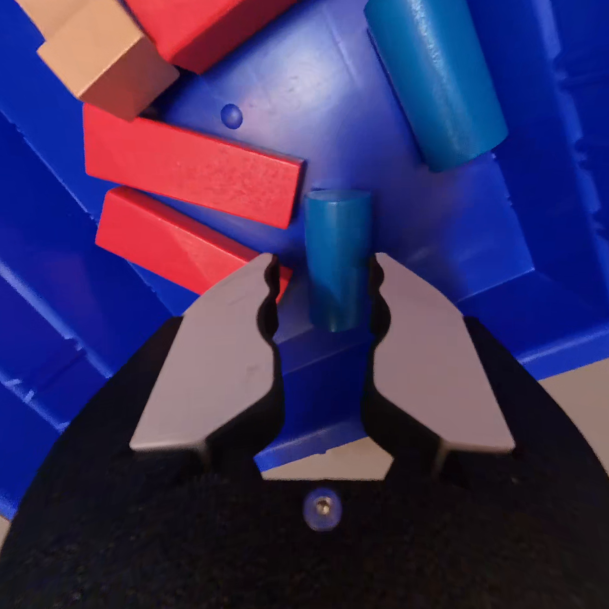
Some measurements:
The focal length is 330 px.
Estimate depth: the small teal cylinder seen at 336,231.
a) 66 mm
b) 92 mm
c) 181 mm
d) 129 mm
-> d)
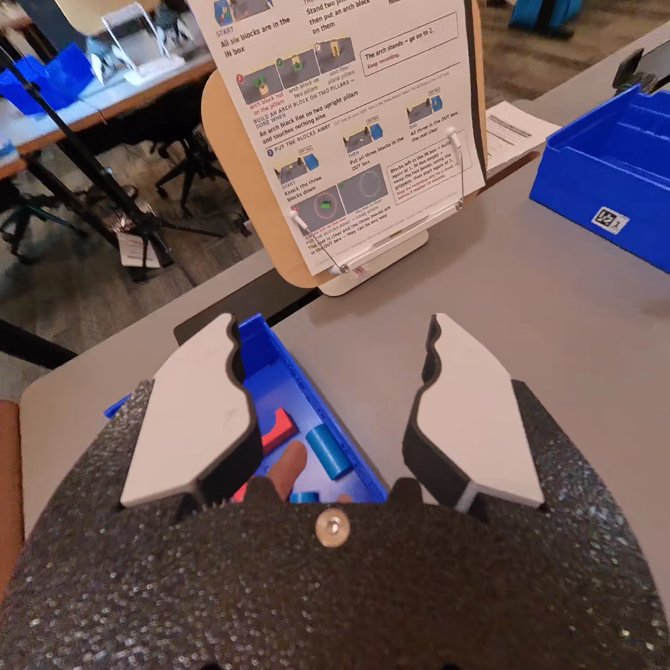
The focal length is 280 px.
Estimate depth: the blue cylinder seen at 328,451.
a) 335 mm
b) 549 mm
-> a)
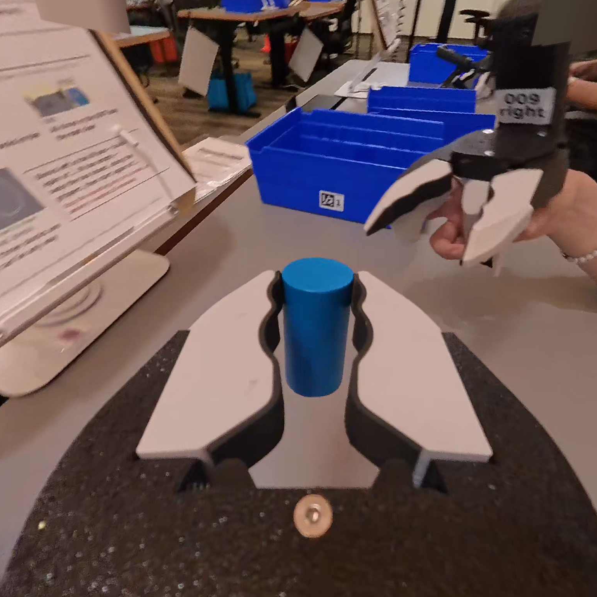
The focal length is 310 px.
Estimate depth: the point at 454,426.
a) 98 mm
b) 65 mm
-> b)
